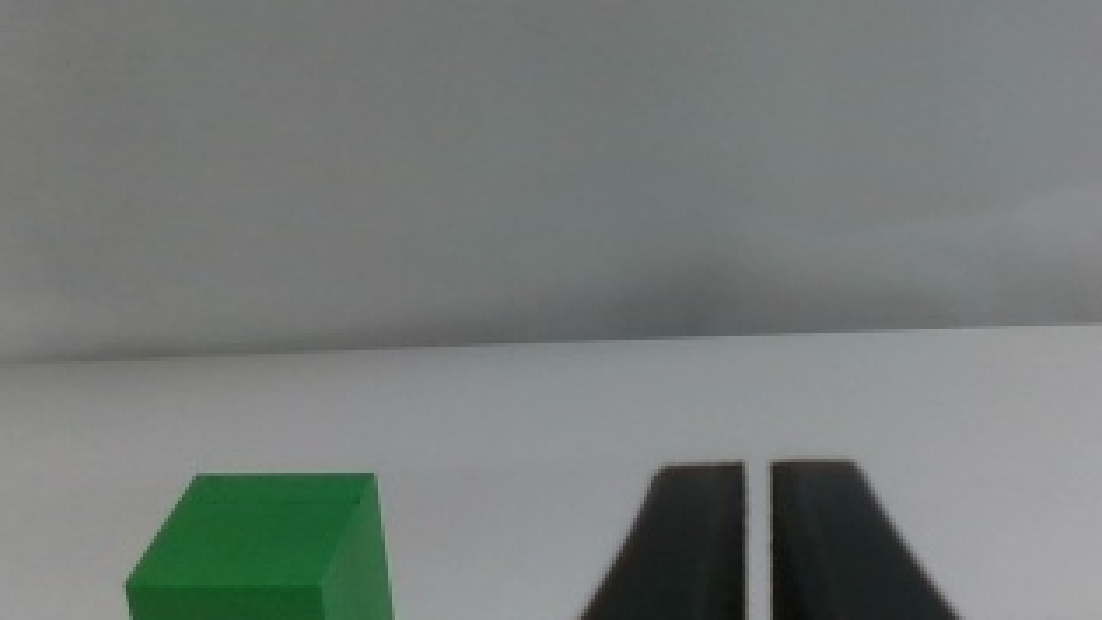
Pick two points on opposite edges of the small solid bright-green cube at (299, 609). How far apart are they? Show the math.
Actual size ≈ 6.9 cm
Edge pixels: (131, 609), (390, 609)
Size in the image = 390 − 131 = 259 px
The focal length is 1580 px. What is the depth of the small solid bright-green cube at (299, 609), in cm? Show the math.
Depth = focal length × actual size / size in the image = 1580 × 6.9 / 259 = 42.1 cm
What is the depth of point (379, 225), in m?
0.603
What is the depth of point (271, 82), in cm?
58.0
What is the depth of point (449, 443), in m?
0.540
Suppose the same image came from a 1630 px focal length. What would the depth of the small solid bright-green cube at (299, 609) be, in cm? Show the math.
Depth = focal length × actual size / size in the image = 1630 × 6.9 / 259 = 43.4 cm
